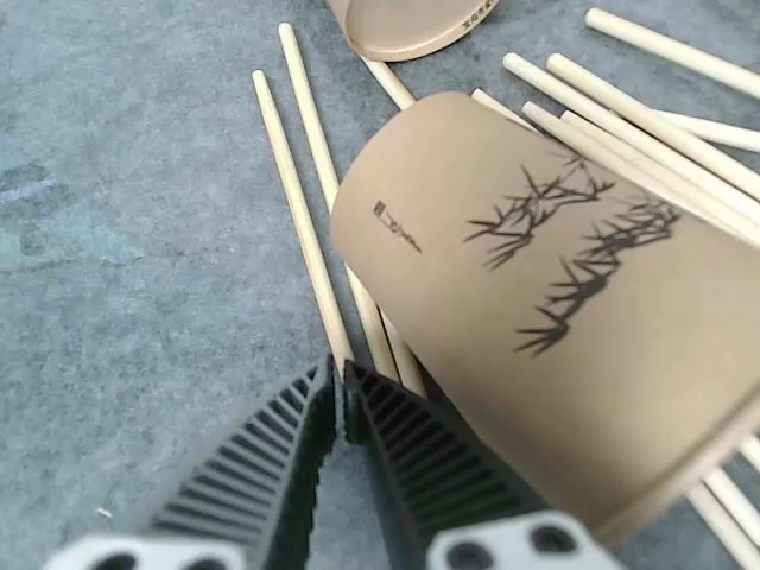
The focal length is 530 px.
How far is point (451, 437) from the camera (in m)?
0.101
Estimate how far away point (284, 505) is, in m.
0.084
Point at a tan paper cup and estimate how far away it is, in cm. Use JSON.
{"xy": [582, 315], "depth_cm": 9.0}
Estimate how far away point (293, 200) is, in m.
0.174
